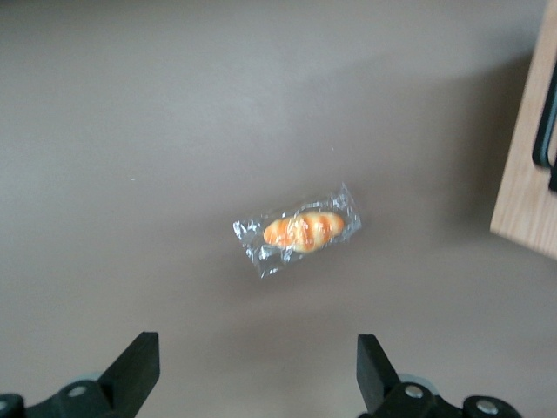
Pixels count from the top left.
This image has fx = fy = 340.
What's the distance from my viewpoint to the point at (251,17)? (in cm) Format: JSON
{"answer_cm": 51.0}
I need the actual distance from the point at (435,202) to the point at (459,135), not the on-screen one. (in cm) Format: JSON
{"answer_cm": 11.6}
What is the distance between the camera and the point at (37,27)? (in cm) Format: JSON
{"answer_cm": 50.5}
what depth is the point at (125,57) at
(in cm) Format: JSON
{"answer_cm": 51.7}
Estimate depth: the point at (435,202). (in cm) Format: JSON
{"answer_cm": 57.4}
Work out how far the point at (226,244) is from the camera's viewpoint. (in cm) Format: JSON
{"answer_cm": 57.8}
